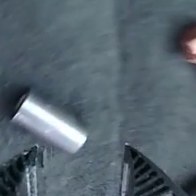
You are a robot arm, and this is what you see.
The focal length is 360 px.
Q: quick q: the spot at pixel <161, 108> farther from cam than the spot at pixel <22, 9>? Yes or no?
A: yes
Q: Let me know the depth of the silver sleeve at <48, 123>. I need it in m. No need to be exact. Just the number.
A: 0.17
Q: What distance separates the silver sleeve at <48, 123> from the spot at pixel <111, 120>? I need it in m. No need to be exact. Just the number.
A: 0.03
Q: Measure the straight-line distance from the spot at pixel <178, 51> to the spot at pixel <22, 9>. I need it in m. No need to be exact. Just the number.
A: 0.08
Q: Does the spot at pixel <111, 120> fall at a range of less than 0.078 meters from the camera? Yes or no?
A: no
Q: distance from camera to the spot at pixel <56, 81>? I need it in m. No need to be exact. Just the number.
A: 0.17
